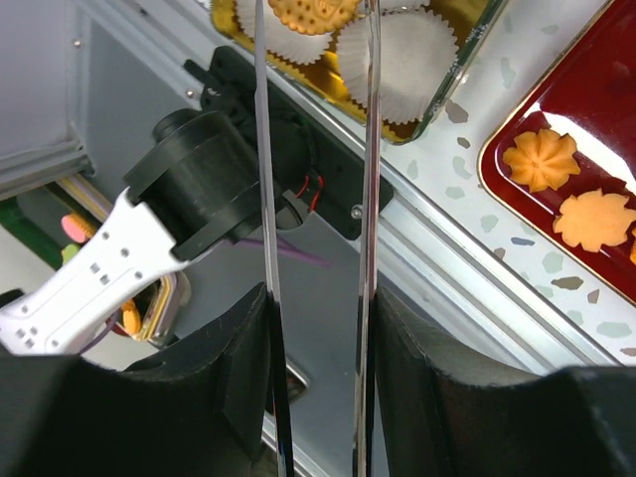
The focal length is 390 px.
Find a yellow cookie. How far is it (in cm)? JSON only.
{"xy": [308, 17], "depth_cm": 19.0}
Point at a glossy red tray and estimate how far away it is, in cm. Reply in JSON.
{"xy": [583, 98], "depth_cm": 23.0}
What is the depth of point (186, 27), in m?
0.349
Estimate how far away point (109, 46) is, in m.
0.406
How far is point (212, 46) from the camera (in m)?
0.346
